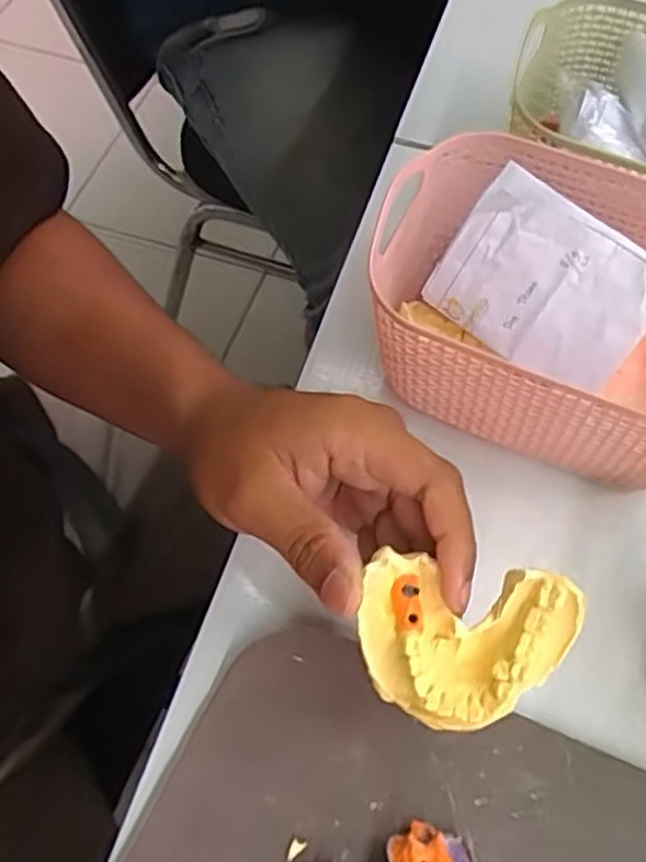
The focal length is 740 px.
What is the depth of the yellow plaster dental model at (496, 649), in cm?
25.4
